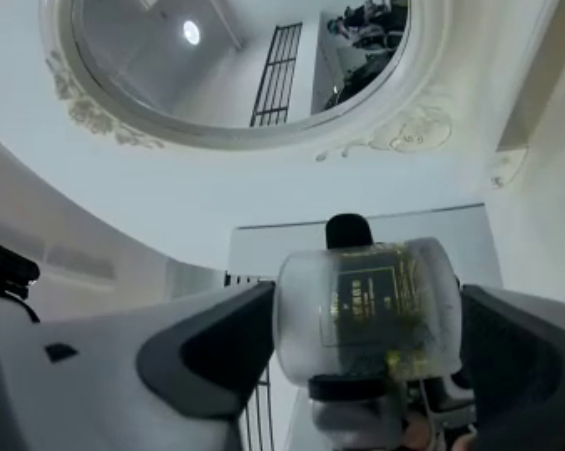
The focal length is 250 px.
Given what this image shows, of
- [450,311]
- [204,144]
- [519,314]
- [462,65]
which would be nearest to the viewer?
[519,314]

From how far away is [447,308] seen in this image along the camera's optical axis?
9.0cm

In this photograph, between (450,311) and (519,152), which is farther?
(519,152)

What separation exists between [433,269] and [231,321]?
0.08 metres

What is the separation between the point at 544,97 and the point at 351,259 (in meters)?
0.37

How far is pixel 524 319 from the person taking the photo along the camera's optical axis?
5.5 centimetres

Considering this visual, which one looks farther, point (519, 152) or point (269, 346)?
point (519, 152)

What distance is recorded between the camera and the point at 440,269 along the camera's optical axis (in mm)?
92

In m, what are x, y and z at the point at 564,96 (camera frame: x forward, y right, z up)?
(0.151, 0.331, 0.138)

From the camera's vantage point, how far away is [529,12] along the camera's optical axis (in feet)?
0.32

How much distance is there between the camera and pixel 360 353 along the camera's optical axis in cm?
9.9

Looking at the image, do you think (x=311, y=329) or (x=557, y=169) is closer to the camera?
(x=311, y=329)

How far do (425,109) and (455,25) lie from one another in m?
0.17

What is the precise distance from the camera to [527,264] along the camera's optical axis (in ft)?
1.12

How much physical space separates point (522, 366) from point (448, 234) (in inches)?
43.40

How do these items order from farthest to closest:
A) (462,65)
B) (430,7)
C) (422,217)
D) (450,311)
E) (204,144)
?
(422,217)
(204,144)
(462,65)
(430,7)
(450,311)

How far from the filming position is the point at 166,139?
0.57 metres

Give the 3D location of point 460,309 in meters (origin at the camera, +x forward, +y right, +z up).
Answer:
(0.090, 0.071, -0.040)

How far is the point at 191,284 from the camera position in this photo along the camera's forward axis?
3991mm

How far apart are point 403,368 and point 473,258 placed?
3.616 feet

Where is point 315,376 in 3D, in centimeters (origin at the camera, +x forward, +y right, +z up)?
(10.3, 1.0, -6.3)

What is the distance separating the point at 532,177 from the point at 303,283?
0.42 meters

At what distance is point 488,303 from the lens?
0.235ft
